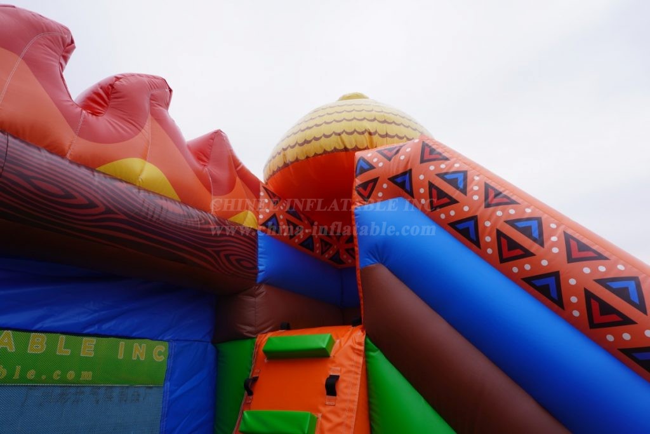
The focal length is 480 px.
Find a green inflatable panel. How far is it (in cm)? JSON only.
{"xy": [299, 346], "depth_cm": 288.5}
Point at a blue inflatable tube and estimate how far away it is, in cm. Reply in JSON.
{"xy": [297, 271], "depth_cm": 373.9}
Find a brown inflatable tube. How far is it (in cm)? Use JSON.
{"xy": [271, 313], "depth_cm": 340.2}
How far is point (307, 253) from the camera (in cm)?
394.2
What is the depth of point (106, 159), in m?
2.729
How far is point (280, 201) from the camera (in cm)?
382.9
